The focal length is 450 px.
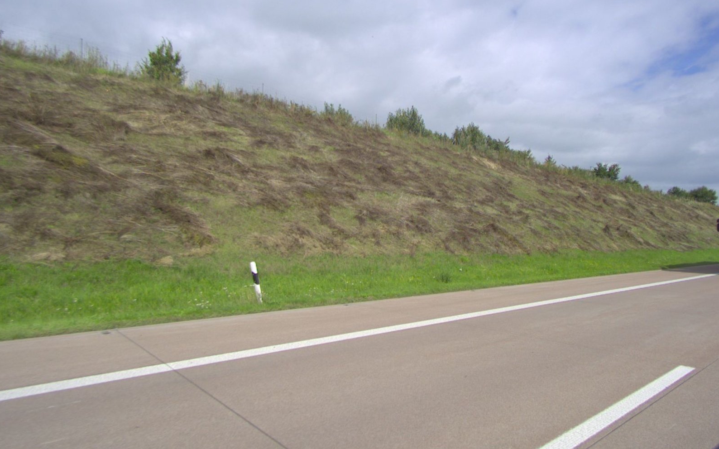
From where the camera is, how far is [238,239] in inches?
597

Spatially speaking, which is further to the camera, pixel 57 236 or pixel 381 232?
pixel 381 232

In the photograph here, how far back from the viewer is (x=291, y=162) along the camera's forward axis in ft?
73.8

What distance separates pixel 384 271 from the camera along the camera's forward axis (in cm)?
1689

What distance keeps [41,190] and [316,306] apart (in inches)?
367

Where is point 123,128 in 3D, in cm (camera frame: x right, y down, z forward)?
(-952, -371, 1815)

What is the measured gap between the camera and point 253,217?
656 inches

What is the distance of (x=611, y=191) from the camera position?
5632 centimetres

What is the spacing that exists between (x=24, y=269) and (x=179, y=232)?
4319 millimetres

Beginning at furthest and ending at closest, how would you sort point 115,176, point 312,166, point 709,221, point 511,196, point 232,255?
1. point 709,221
2. point 511,196
3. point 312,166
4. point 115,176
5. point 232,255

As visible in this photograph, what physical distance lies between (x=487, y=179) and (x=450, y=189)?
7.81 m

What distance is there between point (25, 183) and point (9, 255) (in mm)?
3163

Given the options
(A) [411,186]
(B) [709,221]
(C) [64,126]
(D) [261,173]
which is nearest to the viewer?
(C) [64,126]

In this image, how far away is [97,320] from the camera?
7.51m

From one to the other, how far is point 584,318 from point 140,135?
17.6 meters

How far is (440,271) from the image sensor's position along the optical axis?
58.3ft

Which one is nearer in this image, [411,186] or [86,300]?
[86,300]

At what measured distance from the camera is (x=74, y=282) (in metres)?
10.7

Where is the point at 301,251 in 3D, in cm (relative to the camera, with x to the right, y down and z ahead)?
(-209, 93, 1608)

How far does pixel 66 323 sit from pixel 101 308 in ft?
8.10

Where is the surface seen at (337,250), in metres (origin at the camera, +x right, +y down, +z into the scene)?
(-0.81, 0.96, 17.09)

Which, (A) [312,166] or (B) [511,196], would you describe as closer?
(A) [312,166]

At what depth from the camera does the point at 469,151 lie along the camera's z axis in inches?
1640
